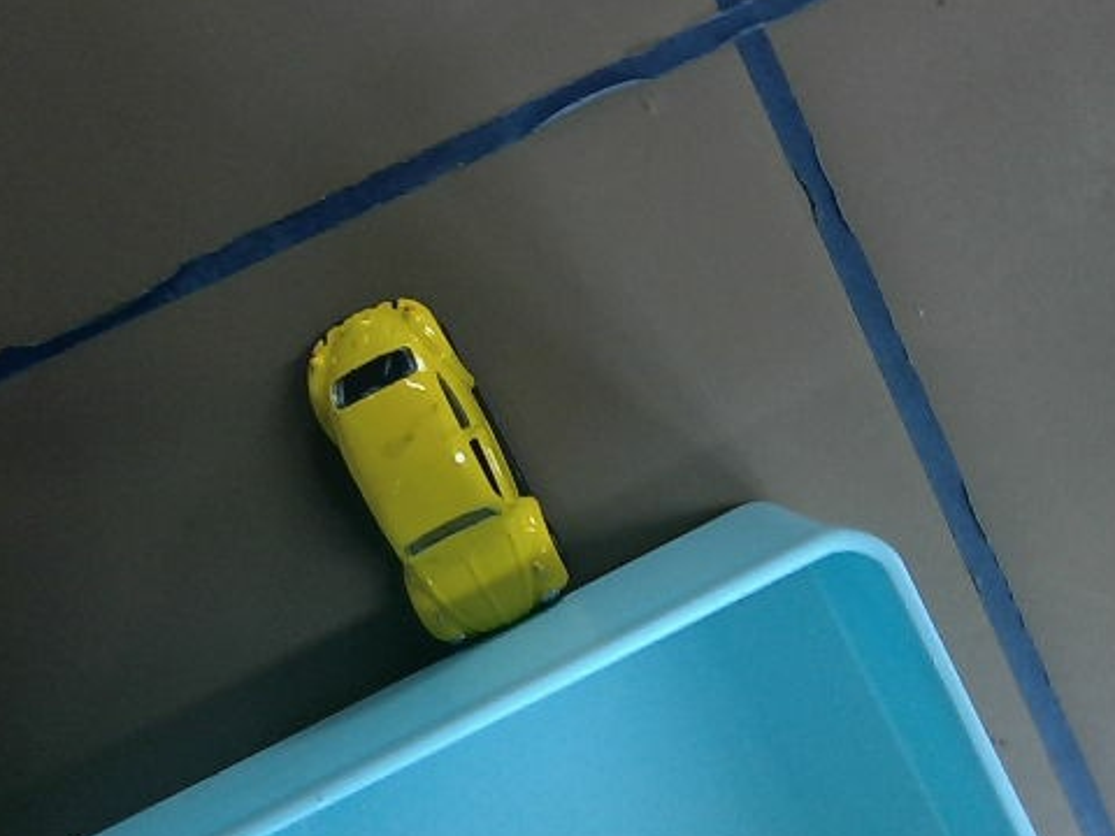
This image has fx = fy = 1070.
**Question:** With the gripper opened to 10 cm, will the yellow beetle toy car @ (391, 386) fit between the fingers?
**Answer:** yes

